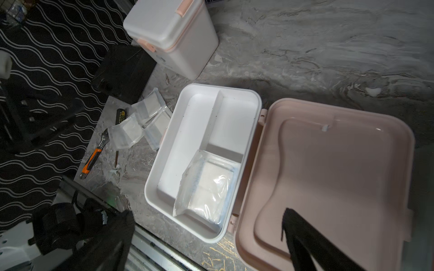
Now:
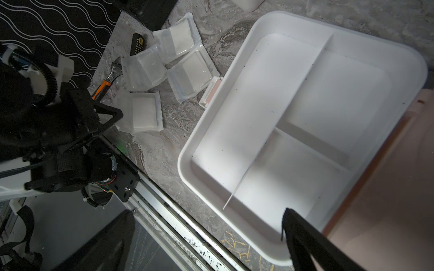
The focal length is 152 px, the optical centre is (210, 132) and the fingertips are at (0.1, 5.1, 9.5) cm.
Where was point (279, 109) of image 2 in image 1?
[200, 138]
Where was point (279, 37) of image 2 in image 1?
[200, 95]
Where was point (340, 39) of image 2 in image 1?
[223, 92]
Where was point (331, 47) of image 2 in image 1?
[225, 95]
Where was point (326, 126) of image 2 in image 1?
[231, 140]
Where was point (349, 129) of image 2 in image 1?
[241, 139]
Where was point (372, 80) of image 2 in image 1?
[248, 108]
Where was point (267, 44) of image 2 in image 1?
[194, 101]
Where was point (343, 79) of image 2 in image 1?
[235, 111]
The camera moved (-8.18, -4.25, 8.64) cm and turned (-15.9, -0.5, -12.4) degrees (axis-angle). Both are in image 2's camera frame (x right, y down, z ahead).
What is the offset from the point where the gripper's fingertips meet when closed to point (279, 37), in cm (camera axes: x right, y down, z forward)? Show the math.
Match in image 1: (200, 95)
Lens distortion: small
With the camera's turn undone = (200, 95) rotated by (15.9, 0.5, 12.4) degrees = (214, 45)
Parallax in x = 214 - 279 = -65 px
Pixels from centre = 214 - 210 = 4 px
Depth = (focal length · move right - pixels from centre · move ahead) / parallax = (152 · (-8.18) - 4 · 8.64) / (-65) = (-1243.36 - 34.56) / (-65) = -1277.92 / (-65) = 19.7 cm
Right of the camera ≈ 9.0 cm
Down from the camera ≈ -11.6 cm
Offset = (right, down, depth) - fingertips = (9.0, -11.6, 19.7) - (0.1, 5.1, 9.5) = (8.9, -16.7, 10.2) cm
Between the fingers? no
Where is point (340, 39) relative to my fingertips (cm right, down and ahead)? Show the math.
Match in image 1: (223, 92)
Lens distortion: small
With the camera's turn undone = (223, 92) rotated by (15.9, 0.5, 12.4) degrees = (240, 47)
Parallax in x = 240 - 340 = -100 px
Pixels from centre = 240 - 210 = 30 px
Depth = (focal length · move right - pixels from centre · move ahead) / parallax = (152 · (-8.18) - 30 · 8.64) / (-100) = (-1243.36 - 259.2) / (-100) = -1502.56 / (-100) = 15.0 cm
Right of the camera ≈ 12.9 cm
Down from the camera ≈ -8.6 cm
Offset = (right, down, depth) - fingertips = (12.9, -8.6, 15.0) - (0.1, 5.1, 9.5) = (12.8, -13.7, 5.5) cm
Between the fingers? no
